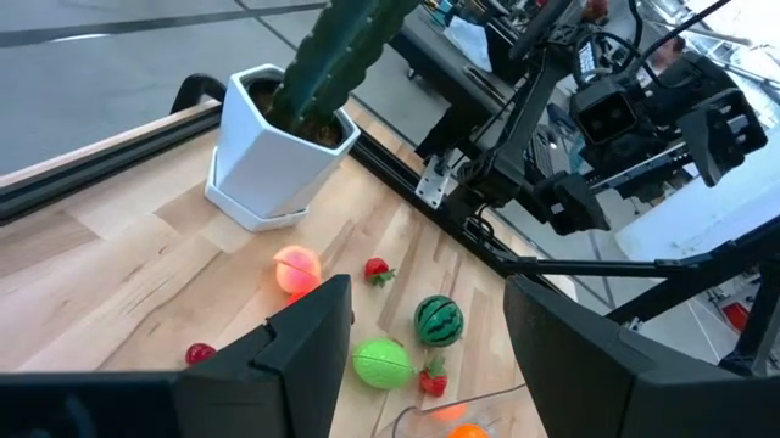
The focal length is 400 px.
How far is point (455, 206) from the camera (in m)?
0.706
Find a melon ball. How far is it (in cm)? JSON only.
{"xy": [440, 321], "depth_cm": 47.5}
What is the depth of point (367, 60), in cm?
36.7
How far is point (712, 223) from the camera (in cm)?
352.1
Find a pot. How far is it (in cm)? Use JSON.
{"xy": [279, 153], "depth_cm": 38.2}
